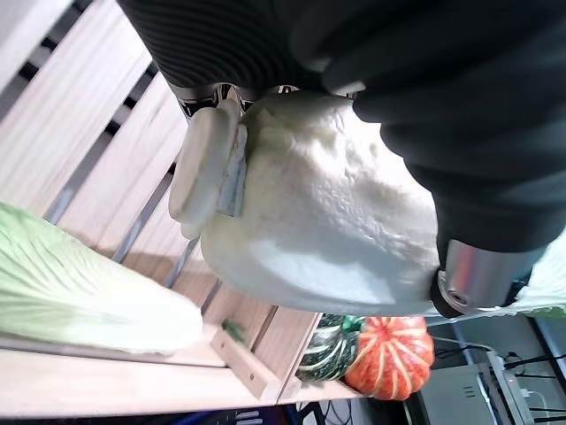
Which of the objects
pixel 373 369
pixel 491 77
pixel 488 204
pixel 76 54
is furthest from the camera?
pixel 373 369

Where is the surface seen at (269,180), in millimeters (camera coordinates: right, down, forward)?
(-6, -14, 77)

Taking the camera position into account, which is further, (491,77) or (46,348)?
(46,348)

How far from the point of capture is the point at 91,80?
0.880 feet

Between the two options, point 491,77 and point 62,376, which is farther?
point 62,376

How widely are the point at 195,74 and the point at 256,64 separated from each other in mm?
19

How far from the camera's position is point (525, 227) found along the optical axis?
6.5cm

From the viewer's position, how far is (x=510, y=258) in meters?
0.082

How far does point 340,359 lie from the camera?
18.20 inches

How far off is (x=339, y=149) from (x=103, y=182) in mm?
301

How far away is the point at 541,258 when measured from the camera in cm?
8.3

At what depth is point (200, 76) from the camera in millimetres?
79

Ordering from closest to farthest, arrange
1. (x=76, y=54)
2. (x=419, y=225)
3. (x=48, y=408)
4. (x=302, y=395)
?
(x=419, y=225), (x=48, y=408), (x=76, y=54), (x=302, y=395)

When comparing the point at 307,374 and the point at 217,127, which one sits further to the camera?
the point at 307,374

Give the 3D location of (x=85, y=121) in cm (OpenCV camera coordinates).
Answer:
(-20.0, -10.6, 27.4)

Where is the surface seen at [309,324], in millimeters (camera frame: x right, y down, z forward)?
(27, 131, 386)

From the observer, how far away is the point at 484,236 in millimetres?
76

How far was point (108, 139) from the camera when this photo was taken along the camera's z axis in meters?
0.292

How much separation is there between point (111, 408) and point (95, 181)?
21.6cm

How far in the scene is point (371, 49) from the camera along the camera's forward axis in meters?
0.048

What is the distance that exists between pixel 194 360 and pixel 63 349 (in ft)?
0.469

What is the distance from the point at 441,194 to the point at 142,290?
0.972 ft

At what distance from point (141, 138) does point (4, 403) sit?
0.254 meters
